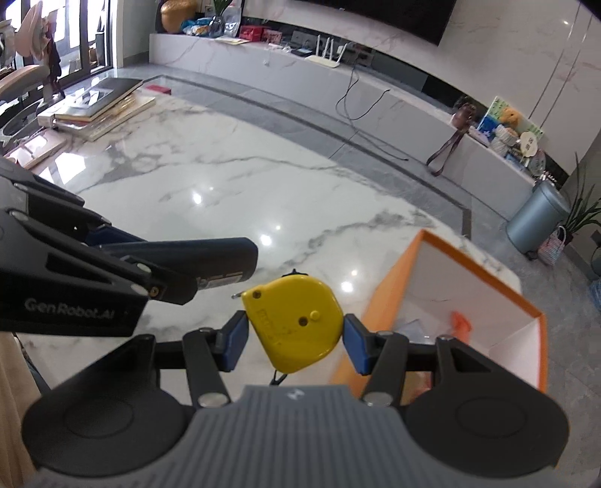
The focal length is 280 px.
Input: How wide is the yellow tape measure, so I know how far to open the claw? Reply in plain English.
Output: Edge to edge, the yellow tape measure spans 4.4 centimeters.
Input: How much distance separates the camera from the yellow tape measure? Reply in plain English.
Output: The distance between the lens and the yellow tape measure is 13.9 centimeters.
